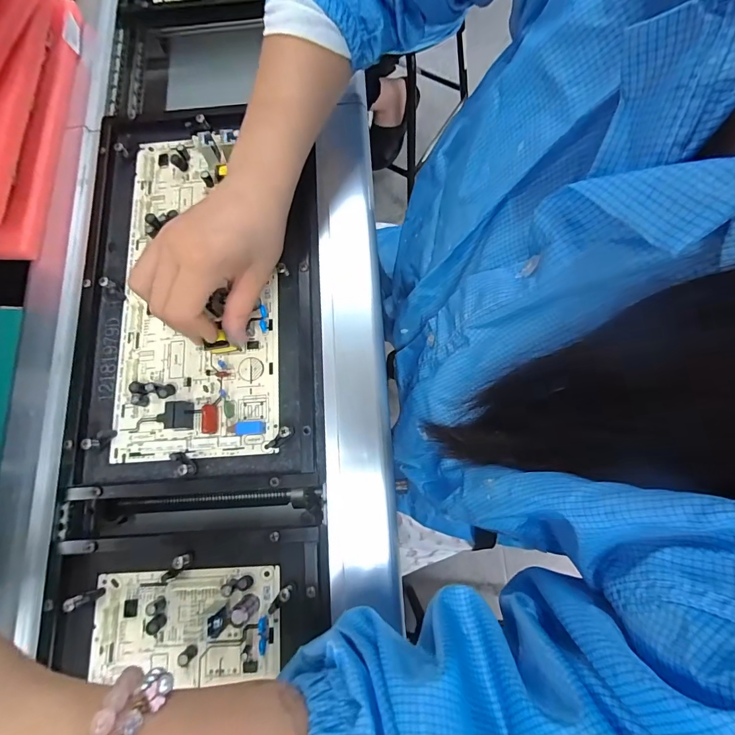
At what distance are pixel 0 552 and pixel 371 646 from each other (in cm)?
28.0

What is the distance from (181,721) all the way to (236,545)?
0.360 feet

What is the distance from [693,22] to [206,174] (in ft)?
1.071

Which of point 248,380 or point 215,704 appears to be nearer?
point 215,704

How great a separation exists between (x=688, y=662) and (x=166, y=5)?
24.11 inches

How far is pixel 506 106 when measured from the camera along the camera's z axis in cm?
21.0

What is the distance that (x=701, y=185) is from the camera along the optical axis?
124mm

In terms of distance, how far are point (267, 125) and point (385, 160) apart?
2.824 ft

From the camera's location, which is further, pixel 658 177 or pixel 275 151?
pixel 275 151

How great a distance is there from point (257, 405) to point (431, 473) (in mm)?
154

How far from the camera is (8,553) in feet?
0.907

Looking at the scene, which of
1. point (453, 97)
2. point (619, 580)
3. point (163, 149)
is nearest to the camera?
point (619, 580)

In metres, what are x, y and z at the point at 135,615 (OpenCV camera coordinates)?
(-0.162, 0.172, 0.265)

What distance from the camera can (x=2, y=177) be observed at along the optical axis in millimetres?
302

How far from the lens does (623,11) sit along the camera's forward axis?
15.6 centimetres

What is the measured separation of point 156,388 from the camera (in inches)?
11.55

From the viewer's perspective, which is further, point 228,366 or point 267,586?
point 228,366

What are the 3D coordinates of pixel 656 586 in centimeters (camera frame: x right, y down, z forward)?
(10.9, 8.3, 14.6)

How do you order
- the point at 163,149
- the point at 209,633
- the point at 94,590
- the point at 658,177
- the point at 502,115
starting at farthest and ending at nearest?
the point at 163,149
the point at 94,590
the point at 209,633
the point at 502,115
the point at 658,177

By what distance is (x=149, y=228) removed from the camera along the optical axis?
1.069 ft

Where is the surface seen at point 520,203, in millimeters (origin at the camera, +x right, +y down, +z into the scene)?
(84, -91, 214)

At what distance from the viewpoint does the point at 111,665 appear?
0.845 ft

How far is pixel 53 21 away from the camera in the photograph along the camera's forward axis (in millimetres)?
348
